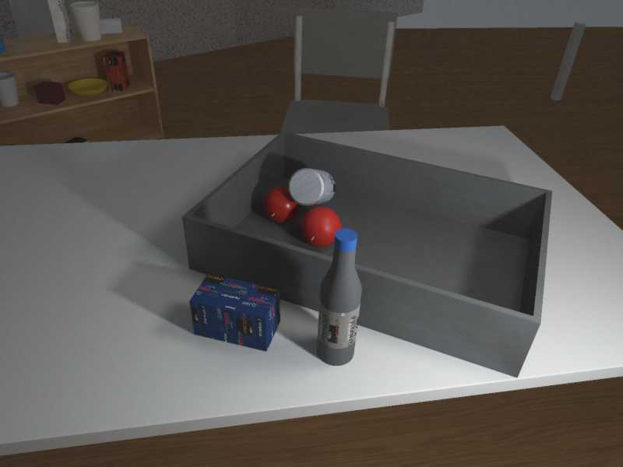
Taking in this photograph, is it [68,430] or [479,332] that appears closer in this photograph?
[68,430]

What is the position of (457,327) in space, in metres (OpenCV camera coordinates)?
(0.223, 0.144, 0.771)

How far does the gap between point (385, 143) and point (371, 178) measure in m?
0.318

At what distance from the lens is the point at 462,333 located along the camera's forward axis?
0.773 meters

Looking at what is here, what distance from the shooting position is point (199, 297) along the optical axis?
78.8 cm

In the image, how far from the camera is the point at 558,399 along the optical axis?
1.572 metres

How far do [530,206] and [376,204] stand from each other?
326 mm

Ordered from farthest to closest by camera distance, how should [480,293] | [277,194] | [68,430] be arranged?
[277,194] > [480,293] > [68,430]

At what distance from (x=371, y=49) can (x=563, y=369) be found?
166.7 cm

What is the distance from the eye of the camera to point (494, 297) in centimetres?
91.9

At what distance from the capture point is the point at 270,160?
1.146 meters

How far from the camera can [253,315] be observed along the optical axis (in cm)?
76.1

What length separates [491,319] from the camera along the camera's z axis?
0.737 metres

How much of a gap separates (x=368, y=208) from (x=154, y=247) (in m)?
0.473

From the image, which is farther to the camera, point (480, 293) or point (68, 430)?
point (480, 293)

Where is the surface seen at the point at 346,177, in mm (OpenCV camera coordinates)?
(81, -131, 1172)

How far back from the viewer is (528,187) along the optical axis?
1.015 metres

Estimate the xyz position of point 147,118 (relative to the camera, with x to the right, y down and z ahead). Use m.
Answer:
(-0.692, -0.485, 2.129)

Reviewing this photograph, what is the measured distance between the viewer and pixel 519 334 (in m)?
0.732

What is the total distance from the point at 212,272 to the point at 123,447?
2.530 feet

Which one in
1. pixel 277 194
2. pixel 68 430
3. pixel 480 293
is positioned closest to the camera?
pixel 68 430

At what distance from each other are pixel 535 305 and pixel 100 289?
28.53 inches
